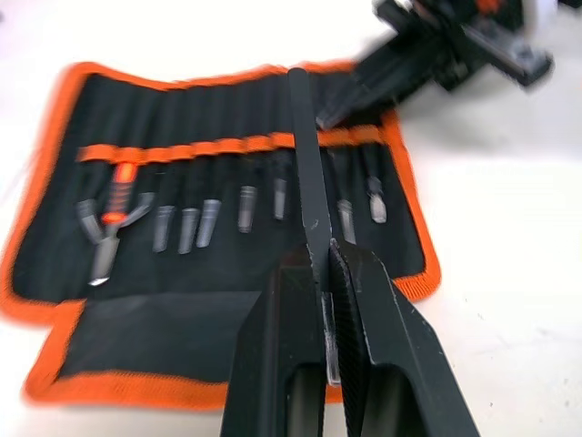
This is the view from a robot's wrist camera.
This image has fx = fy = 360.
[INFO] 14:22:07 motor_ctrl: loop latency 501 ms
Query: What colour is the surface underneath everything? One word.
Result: White
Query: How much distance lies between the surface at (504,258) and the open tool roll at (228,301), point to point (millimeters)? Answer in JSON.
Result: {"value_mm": 128}
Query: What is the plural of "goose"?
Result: It's "geese".
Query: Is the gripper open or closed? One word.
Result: Closed
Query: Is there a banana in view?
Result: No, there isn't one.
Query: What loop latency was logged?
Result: The logged loop latency was 501 ms.
